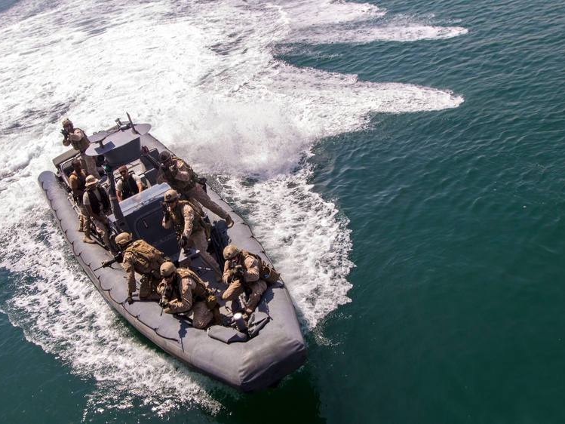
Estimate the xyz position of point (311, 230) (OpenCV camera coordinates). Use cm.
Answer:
(74, 47, 1354)

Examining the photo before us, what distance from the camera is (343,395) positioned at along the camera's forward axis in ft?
30.4

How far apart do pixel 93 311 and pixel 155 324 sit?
300 cm

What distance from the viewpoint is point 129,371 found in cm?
1058

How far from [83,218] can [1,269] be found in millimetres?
3427

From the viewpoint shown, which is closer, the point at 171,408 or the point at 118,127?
the point at 171,408

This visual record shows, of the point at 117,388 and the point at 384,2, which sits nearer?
the point at 117,388

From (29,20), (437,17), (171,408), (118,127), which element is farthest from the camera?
(29,20)

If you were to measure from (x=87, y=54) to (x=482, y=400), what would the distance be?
25844 mm

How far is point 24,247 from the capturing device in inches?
611

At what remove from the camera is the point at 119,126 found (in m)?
16.4

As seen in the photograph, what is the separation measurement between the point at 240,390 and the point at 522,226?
7371mm

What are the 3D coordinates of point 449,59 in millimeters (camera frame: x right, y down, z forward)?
(6202, -5668, 20047)

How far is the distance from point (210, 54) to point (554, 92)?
15.2 meters

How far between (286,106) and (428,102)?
4.99m

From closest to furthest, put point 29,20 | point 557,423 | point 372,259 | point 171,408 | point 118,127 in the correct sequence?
point 557,423
point 171,408
point 372,259
point 118,127
point 29,20

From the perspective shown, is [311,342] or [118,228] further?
[118,228]

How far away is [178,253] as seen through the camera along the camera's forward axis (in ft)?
41.2

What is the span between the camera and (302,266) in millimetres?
12188

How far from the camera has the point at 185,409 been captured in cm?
958

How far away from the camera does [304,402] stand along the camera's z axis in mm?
9355

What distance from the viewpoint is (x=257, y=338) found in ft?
29.4

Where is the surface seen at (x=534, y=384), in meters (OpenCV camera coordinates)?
(4.03, 2.76, 8.70)
